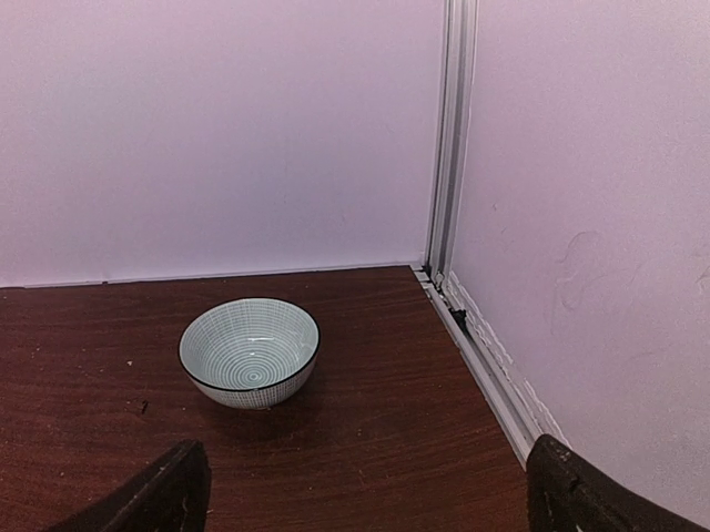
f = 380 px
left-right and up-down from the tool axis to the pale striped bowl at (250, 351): 3.8 in left and 4.1 in down
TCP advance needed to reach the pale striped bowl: 7.4 in
